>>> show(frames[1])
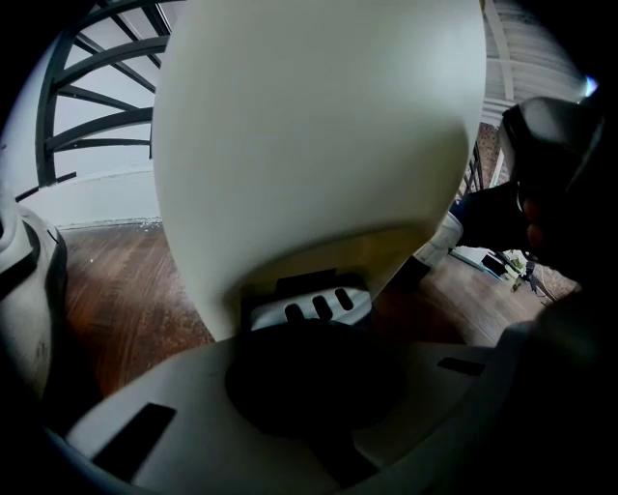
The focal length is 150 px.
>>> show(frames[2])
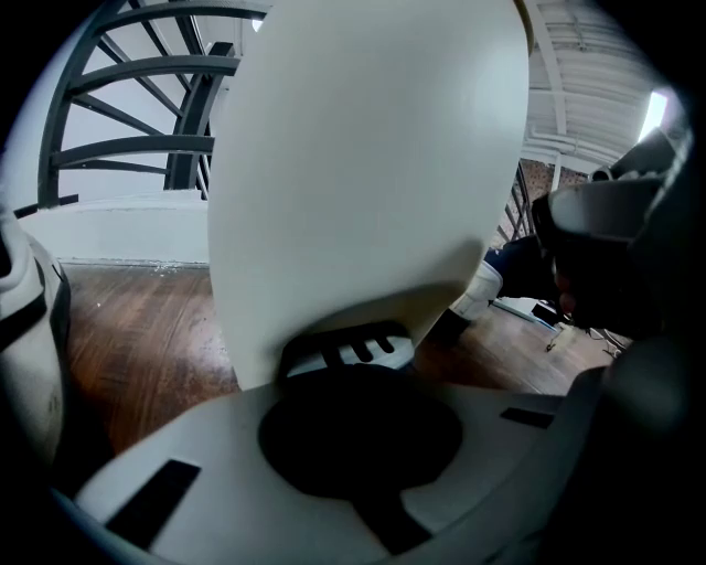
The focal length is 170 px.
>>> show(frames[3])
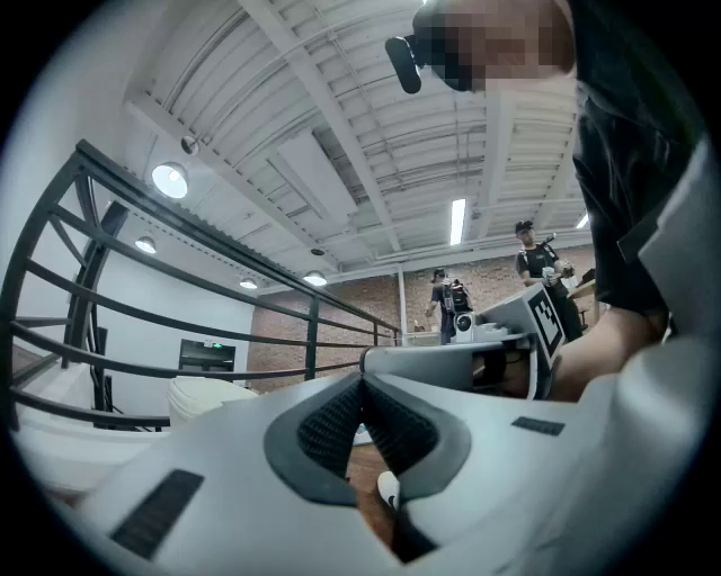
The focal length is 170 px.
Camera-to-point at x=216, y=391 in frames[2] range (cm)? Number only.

8.4

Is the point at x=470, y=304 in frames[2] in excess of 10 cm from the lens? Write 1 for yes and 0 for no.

1

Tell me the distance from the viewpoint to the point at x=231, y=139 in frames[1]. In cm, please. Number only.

6.3

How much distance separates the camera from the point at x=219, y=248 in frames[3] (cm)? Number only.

66.7

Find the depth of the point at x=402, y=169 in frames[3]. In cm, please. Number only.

250.4

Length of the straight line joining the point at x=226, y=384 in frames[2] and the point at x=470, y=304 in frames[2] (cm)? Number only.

28.5

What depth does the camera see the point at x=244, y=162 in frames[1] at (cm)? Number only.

6.5

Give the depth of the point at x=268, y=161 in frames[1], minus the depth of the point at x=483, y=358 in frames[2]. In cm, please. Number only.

-14.5

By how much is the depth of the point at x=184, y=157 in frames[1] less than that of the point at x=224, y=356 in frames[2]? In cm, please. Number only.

4.3

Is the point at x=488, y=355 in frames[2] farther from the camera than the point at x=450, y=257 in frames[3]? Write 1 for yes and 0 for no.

0

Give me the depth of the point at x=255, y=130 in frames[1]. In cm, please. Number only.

6.1

